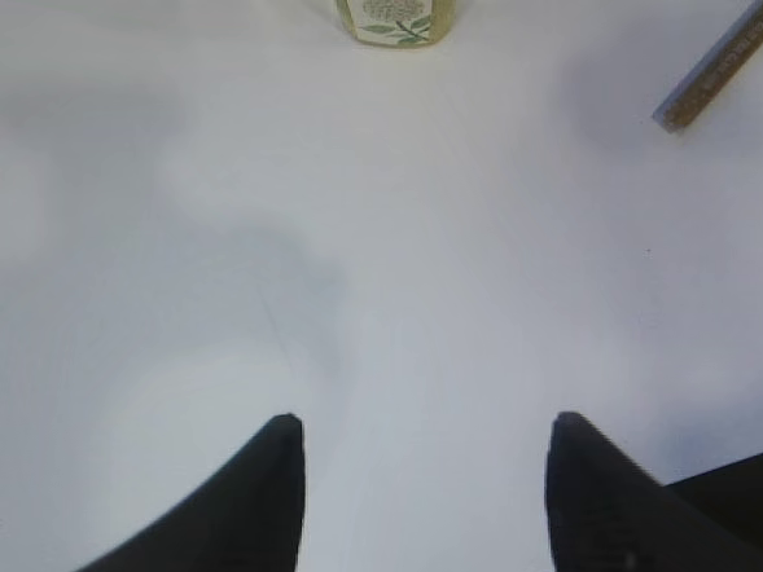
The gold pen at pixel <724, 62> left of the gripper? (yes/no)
no
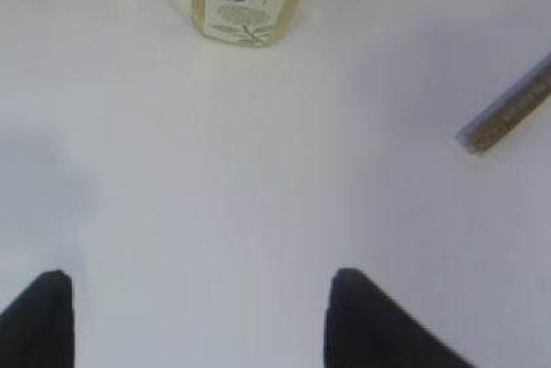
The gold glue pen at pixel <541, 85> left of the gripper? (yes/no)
no
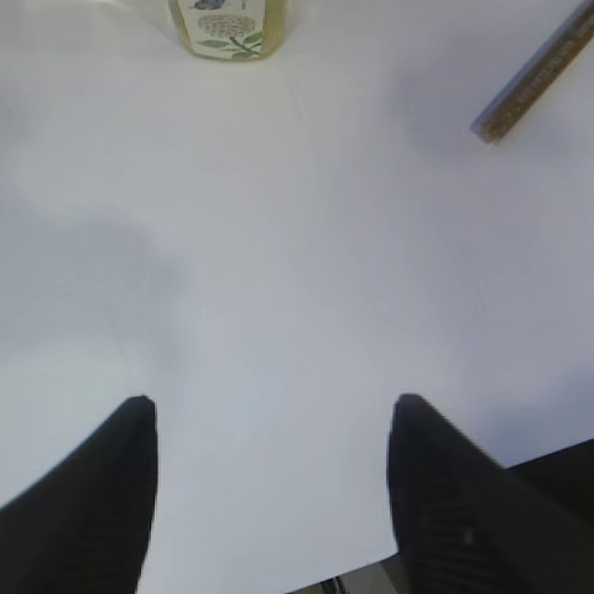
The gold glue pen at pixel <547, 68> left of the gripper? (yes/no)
no
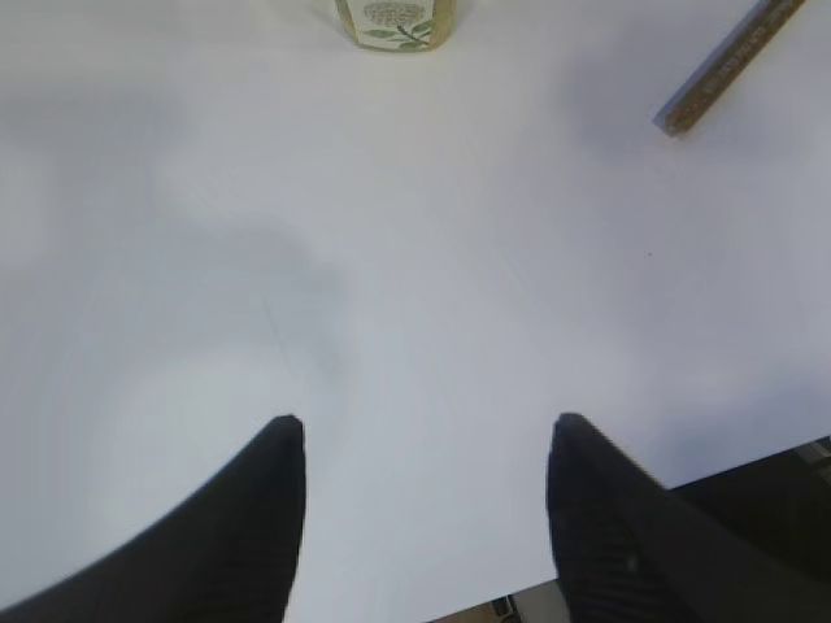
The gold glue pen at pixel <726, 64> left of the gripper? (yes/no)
no
